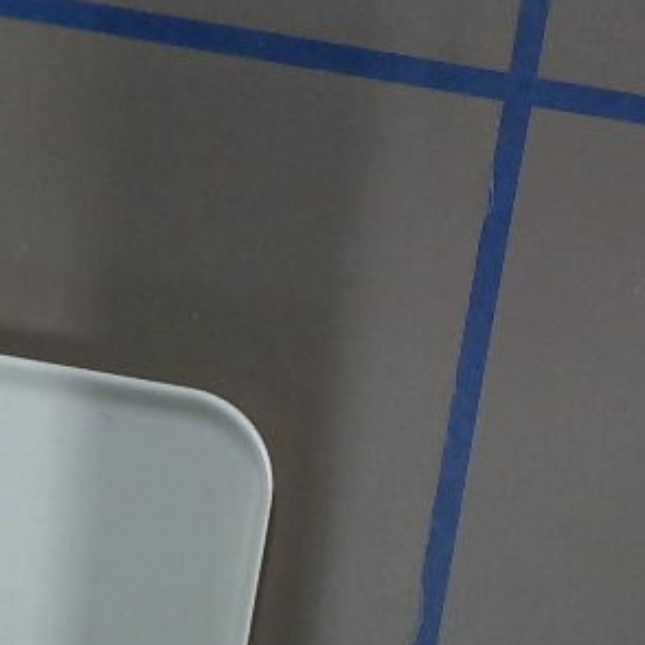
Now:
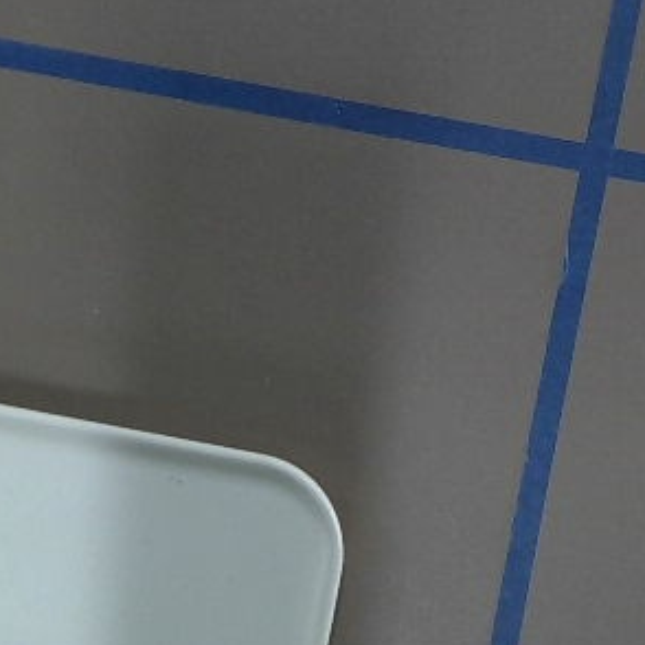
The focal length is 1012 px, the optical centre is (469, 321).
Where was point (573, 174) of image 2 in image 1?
[497, 104]
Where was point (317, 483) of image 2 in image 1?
[245, 416]
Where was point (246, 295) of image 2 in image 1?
[173, 230]
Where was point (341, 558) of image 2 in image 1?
[270, 492]
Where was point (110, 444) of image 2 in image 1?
[42, 381]
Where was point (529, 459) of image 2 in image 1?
[458, 391]
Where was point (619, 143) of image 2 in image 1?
[542, 73]
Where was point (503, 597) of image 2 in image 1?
[435, 528]
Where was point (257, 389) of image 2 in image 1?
[186, 325]
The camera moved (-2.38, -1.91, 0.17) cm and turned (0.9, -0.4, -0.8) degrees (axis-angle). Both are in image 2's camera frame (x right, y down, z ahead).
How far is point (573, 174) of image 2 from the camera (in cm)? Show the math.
Same point in image 1: (497, 104)
Lens distortion: small
Without the rotation = (497, 104) rotated by (-0.9, 0.4, 0.8) degrees = (507, 121)
Disparity in x = 507 − 573 = -66 px
Pixels from centre = 507 − 469 = 38 px
Depth = (focal length × move right − pixels from centre × move ahead) / disparity = (1012 × (-2.38) − 38 × 0.17) / (-66) = (-2408.56 − 6.46) / (-66) = -2415.02 / (-66) = 36.6 cm
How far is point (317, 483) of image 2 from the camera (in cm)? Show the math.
Same point in image 1: (245, 416)
Lens distortion: small
Without the rotation = (245, 416) rotated by (-0.9, 0.4, 0.8) degrees = (251, 429)
Disparity in x = 251 − 317 = -66 px
Pixels from centre = 251 − 469 = -218 px
Depth = (focal length × move right − pixels from centre × move ahead) / disparity = (1012 × (-2.38) − (-218) × 0.17) / (-66) = (-2408.56 − (-37.06)) / (-66) = -2371.5 / (-66) = 35.9 cm
